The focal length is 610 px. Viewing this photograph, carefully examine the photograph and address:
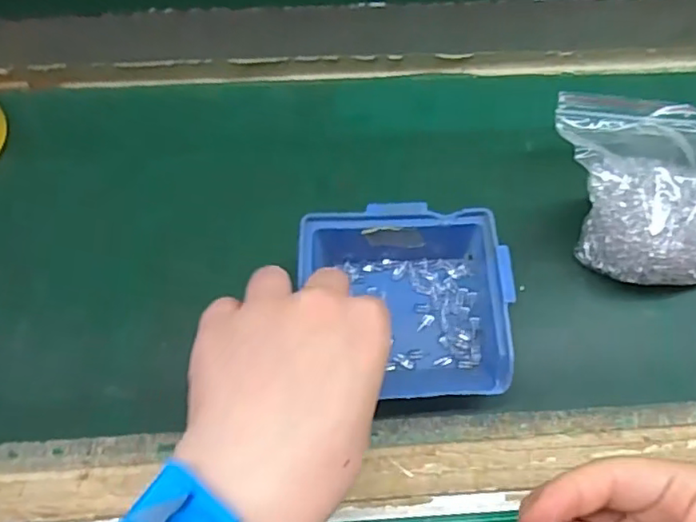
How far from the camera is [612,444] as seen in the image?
30.0cm

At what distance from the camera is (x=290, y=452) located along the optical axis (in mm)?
200

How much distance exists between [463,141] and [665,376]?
18.7cm

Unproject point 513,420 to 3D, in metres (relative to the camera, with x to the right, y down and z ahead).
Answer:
(0.086, 0.083, 0.308)

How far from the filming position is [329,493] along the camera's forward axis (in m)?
0.20

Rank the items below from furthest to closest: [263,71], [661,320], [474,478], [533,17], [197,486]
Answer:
[263,71]
[533,17]
[661,320]
[474,478]
[197,486]

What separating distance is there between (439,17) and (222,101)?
0.485 feet

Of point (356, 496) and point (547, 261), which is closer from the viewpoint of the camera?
point (356, 496)

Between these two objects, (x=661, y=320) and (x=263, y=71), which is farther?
(x=263, y=71)

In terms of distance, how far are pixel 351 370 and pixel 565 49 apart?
28.5 centimetres

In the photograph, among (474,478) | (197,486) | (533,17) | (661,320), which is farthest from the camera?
(533,17)

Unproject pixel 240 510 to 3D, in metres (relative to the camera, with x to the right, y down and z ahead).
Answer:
(-0.032, 0.076, 0.188)

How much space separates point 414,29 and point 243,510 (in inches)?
12.04

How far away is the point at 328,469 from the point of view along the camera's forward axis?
20.7 cm

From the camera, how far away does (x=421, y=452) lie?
30.6 cm

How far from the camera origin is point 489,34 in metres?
0.39

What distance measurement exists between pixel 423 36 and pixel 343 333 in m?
0.24

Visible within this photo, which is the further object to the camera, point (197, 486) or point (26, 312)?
point (26, 312)

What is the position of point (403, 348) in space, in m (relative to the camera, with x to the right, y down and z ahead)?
(0.030, 0.047, 0.329)

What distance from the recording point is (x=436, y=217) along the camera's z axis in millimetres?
316

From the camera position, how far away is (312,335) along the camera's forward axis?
0.23 meters

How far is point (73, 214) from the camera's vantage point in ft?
1.26

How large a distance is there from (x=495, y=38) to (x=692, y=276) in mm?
191
